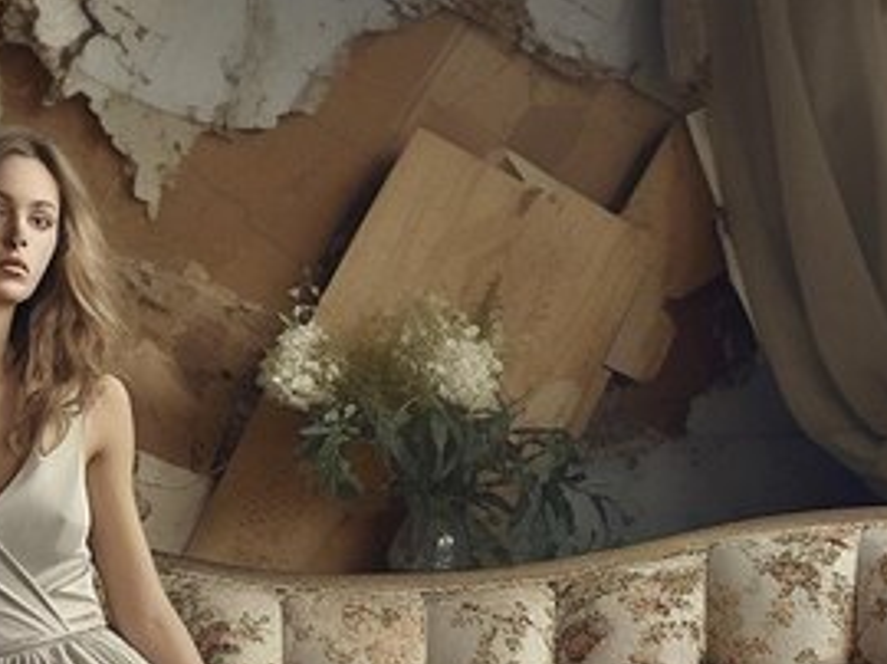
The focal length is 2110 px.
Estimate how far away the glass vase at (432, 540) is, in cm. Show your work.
Opposite edges: (388, 548), (475, 548)
True size: about 14.9 cm
Size in pixels = 475 - 388 = 87 px
Depth = focal length * true size / size in pixels = 2110 * 14.9 / 87 = 361.4 cm
